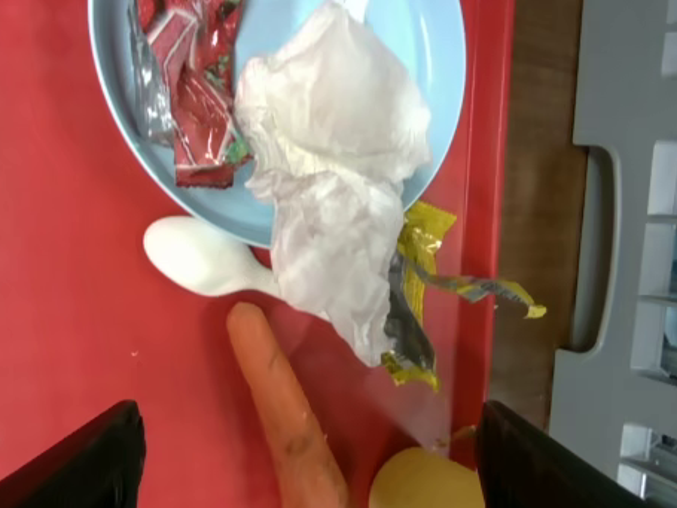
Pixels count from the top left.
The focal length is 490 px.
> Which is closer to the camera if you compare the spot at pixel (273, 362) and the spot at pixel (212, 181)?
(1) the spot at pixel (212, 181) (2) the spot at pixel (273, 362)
1
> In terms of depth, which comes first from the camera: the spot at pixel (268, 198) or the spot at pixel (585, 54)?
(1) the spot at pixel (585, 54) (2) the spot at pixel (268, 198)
2
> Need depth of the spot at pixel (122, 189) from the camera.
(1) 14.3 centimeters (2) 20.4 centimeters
2
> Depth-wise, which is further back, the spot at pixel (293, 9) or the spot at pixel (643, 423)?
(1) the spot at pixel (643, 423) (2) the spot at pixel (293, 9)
1
